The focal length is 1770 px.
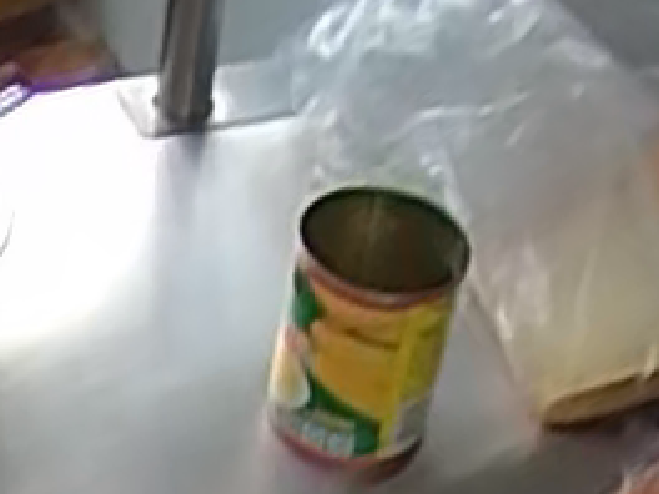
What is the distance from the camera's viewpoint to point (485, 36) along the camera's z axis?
90.8 cm

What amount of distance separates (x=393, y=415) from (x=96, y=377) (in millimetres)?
161

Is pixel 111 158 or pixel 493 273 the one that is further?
pixel 111 158

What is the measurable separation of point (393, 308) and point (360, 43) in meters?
0.240

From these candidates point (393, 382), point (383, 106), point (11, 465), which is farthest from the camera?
point (383, 106)

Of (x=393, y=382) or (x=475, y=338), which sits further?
(x=475, y=338)

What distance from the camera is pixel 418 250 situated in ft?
2.661

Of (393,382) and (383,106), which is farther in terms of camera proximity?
(383,106)

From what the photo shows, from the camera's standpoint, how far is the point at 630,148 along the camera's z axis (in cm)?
93.9

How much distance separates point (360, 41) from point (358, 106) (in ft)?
0.117

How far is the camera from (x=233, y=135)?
3.338 feet

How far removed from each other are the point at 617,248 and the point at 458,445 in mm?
129

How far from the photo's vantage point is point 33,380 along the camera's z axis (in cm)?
85.4

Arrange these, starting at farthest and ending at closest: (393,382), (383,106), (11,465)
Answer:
(383,106)
(11,465)
(393,382)

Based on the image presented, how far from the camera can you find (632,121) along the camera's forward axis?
935mm

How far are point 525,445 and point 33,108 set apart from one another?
0.315 meters

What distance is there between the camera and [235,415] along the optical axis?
2.907ft

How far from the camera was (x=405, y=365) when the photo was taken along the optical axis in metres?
0.774

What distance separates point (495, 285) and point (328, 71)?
0.582 feet

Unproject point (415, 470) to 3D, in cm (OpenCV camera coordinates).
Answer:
(4.2, 11.1, 88.9)

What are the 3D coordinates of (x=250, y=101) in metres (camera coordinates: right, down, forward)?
(-0.045, -0.085, 1.028)

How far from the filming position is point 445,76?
0.927 meters

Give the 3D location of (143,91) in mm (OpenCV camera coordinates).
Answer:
(-108, -91, 1023)
